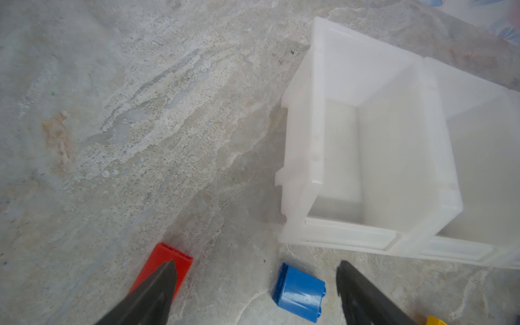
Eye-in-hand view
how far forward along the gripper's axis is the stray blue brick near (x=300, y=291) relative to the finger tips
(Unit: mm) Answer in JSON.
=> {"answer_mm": 32}
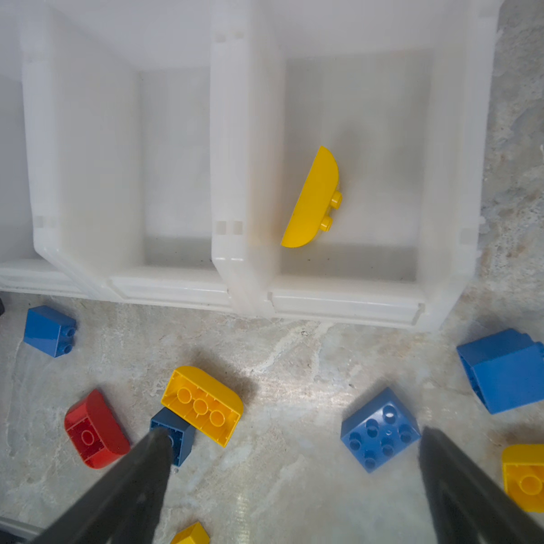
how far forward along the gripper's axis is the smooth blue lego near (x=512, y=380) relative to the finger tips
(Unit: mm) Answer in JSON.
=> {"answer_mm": 77}
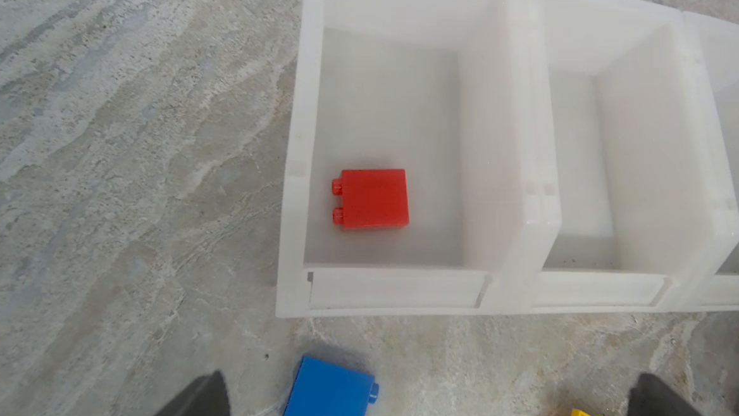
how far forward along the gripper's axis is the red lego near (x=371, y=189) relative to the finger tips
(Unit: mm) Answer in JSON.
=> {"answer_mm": 146}
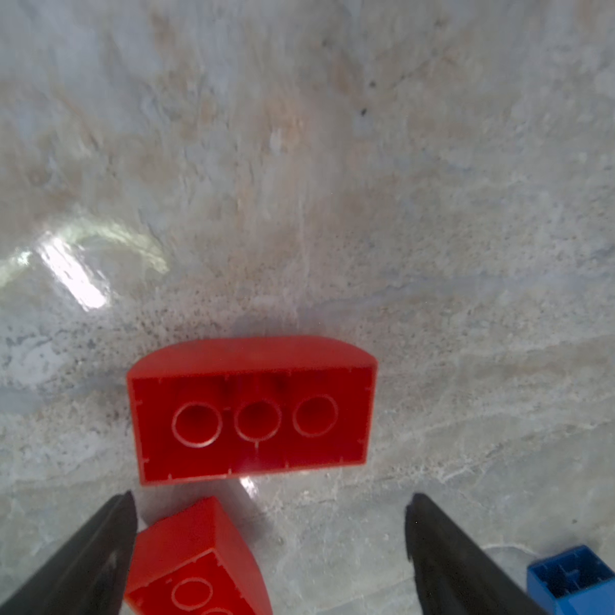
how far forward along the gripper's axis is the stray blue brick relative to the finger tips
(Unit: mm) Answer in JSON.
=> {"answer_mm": 25}
